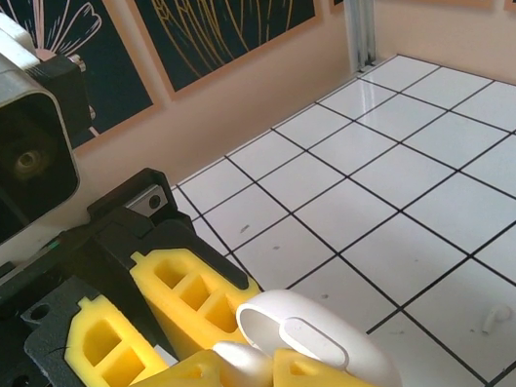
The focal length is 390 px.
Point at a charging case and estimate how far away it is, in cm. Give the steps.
Position in the image: (279, 318)
Opposite edges: (237, 310), (386, 355)
Span in pixels = sqrt((386 - 237)^2 + (355 - 310)^2) = 156 px
Real span: about 3.8 cm
Depth = focal length * real span / span in pixels = 390 * 3.8 / 156 = 9.5 cm
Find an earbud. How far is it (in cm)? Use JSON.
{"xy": [246, 368], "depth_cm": 8.7}
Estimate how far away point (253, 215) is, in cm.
55.8
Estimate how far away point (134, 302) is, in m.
0.14
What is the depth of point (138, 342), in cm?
11.0
